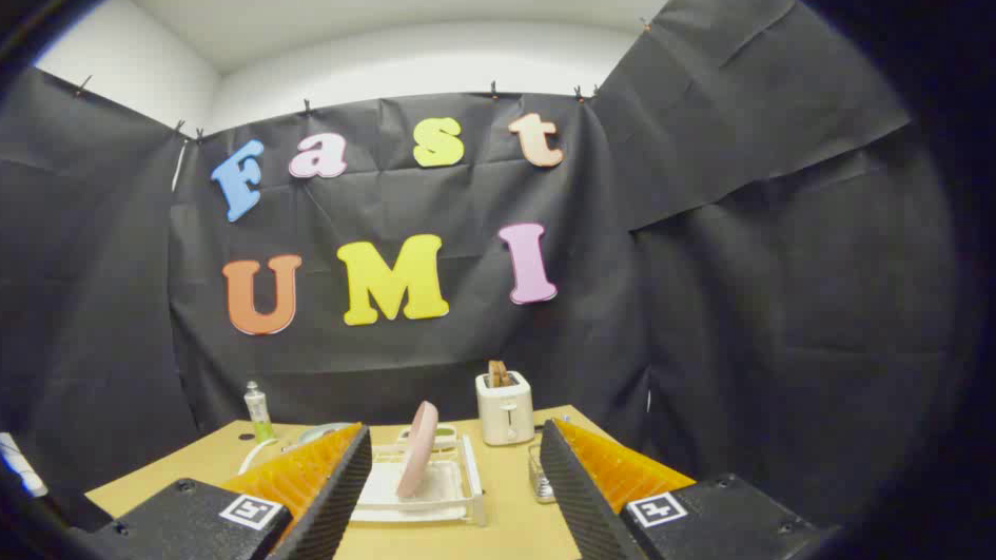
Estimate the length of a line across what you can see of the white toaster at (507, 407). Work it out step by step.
Actual size ≈ 12.9 cm
Opposite edges: (478, 411), (533, 404)
Size in pixels = √((533 − 478)² + (411 − 404)²) = 55 px
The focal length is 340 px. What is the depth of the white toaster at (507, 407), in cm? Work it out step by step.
Distance = focal length × actual size ÷ size in pixels = 340 × 12.9 ÷ 55 = 79.7 cm
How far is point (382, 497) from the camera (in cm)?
48.5
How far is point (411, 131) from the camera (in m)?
1.11
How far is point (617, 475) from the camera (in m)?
0.09
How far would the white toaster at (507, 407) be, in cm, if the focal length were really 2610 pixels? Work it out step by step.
Distance = focal length × actual size ÷ size in pixels = 2610 × 12.9 ÷ 55 = 612.2 cm
